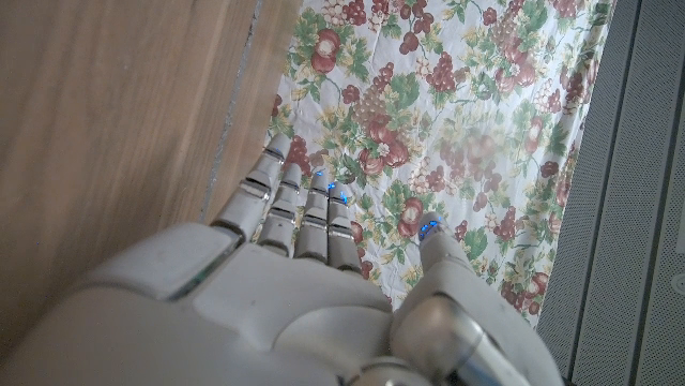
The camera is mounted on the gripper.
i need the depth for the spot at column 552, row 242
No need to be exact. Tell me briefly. Looking through the camera, the spot at column 552, row 242 is about 70 cm away.
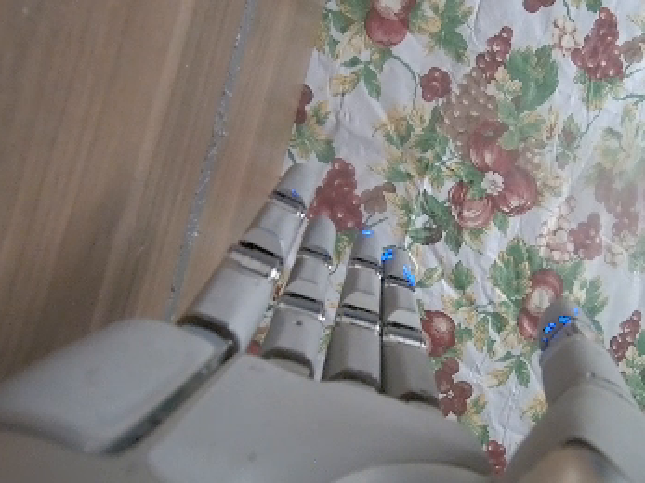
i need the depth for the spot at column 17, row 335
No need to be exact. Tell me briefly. Looking through the camera, the spot at column 17, row 335 is about 16 cm away.
